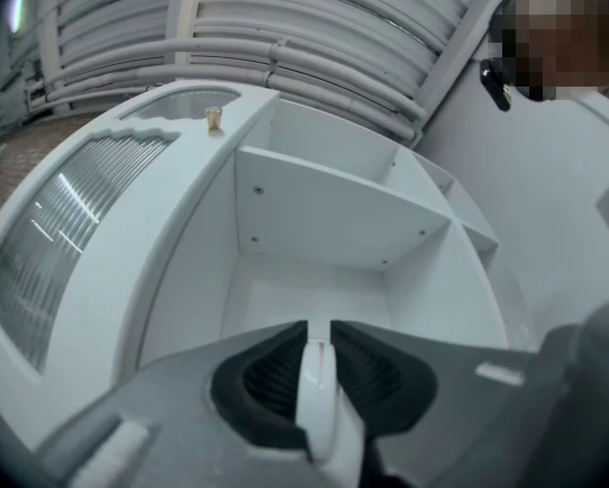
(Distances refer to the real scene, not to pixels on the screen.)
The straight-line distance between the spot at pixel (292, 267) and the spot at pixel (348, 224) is 171 millimeters.
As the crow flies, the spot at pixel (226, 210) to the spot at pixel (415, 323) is 416 millimeters.
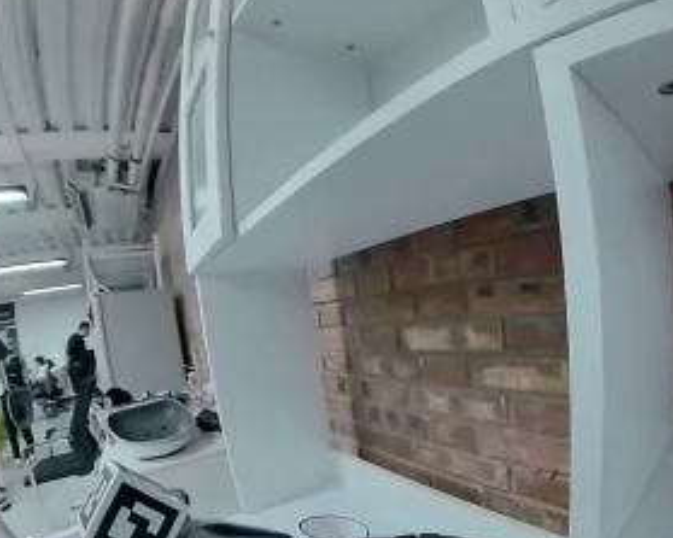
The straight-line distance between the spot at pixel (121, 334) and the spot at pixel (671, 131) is 2899 millimeters.
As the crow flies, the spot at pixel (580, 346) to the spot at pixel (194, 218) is 688 millimeters.
